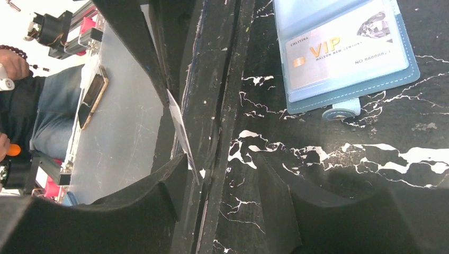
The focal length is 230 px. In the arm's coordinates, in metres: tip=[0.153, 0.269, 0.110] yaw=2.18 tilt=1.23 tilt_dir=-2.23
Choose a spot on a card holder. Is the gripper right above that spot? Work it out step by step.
Card holder: pixel (335, 89)
Where the gripper would land: (287, 167)
Error right in the picture ~ 0.055 m
Error up in the picture ~ 0.063 m
Picture right, in the arm's axes = (cos(yaw), sin(yaw)) = (cos(2.18), sin(2.18)) = (-0.572, 0.820)
Picture up, in the arm's axes = (-sin(yaw), cos(yaw)) = (-0.820, -0.572)
Move = error right * picture right + error up * picture up = 0.055 * (-0.572, 0.820) + 0.063 * (-0.820, -0.572) = (-0.083, 0.009) m
Goal = tip + move = (0.153, 0.269) + (-0.083, 0.009) = (0.070, 0.278) m
Length of the move = sqrt((-0.083)**2 + 0.009**2) = 0.083 m
Lined up (within 0.02 m)? 0.083 >= 0.02, so no
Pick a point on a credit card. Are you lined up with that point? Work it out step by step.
Credit card: pixel (350, 52)
Where the gripper would land: (287, 167)
Error right in the picture ~ 0.070 m
Error up in the picture ~ 0.092 m
Picture right, in the arm's axes = (cos(yaw), sin(yaw)) = (cos(2.18), sin(2.18)) = (-0.572, 0.820)
Picture up, in the arm's axes = (-sin(yaw), cos(yaw)) = (-0.820, -0.572)
Move = error right * picture right + error up * picture up = 0.070 * (-0.572, 0.820) + 0.092 * (-0.820, -0.572) = (-0.115, 0.005) m
Goal = tip + move = (0.153, 0.269) + (-0.115, 0.005) = (0.038, 0.274) m
Length of the move = sqrt((-0.115)**2 + 0.005**2) = 0.115 m
Lined up (within 0.02 m)? 0.115 >= 0.02, so no
